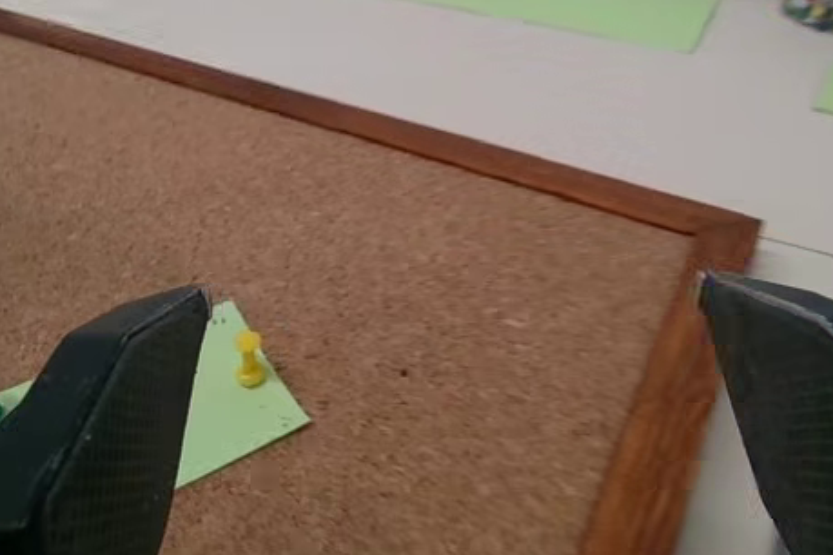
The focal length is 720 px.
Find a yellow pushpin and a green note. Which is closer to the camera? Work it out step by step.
Yellow pushpin: at (253, 374), depth ≈ 18.4 cm
Green note: at (639, 9), depth ≈ 41.7 cm
Compare the depths: 18.4 < 41.7
Answer: yellow pushpin
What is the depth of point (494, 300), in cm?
20.9
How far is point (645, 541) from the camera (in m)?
0.149
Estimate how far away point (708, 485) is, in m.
0.176
